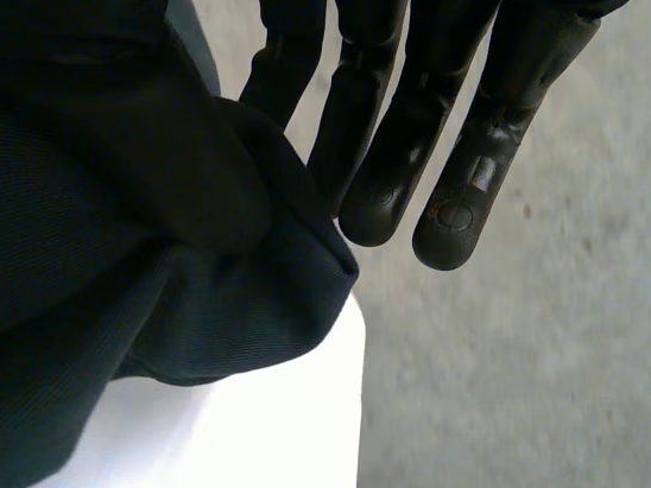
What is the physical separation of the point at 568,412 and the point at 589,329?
0.12 meters

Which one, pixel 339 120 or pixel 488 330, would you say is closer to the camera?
pixel 339 120

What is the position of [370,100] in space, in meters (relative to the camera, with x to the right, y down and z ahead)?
(0.013, -0.043, 0.141)

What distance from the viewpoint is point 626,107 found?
462 millimetres

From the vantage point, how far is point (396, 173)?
0.13 m

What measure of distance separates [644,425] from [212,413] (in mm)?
577

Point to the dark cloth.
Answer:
[45,333]

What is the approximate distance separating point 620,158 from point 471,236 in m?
0.45

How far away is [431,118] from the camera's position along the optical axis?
134mm

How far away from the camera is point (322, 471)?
27.7 cm

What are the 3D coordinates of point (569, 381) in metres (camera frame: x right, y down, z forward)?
(0.291, 0.165, 0.565)

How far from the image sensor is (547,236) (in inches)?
20.13

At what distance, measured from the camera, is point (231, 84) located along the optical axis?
1.624 ft

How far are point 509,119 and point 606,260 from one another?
0.47 m

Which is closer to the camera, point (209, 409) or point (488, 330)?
point (209, 409)

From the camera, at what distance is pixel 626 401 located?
56.5 centimetres

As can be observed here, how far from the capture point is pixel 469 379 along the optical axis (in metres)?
0.58

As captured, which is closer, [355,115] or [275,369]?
[355,115]
